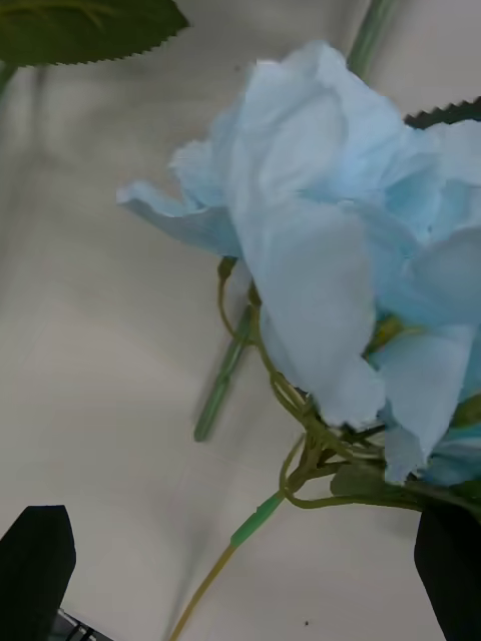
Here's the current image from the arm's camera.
(1) How far is the surface at (56, 369) away from the surface at (108, 304) (m)?
Solution: around 0.038m
(2) How far is the surface at (245, 60) away from the surface at (273, 488) (m)?
Solution: around 0.151m
(3) How far is the surface at (20, 399) away from the surface at (226, 51) (m)?
Solution: around 0.156m
(4) What is the depth value of the surface at (20, 399) (m)?
Solution: around 0.169m
(5) The surface at (331, 539) is further than the surface at (245, 60) by how much (m)?
Solution: around 0.039m
(6) Between the surface at (108, 304) and the surface at (226, 51), which is further from where the shot was taken?
Solution: the surface at (108, 304)
(7) Tell me the distance from the viewpoint to the surface at (56, 369). (Unit: m)
Solution: around 0.161m
(8) Taking 0.33m as the threshold, is the surface at (273, 488) beyond it from the camera? Answer yes or no.
Solution: no
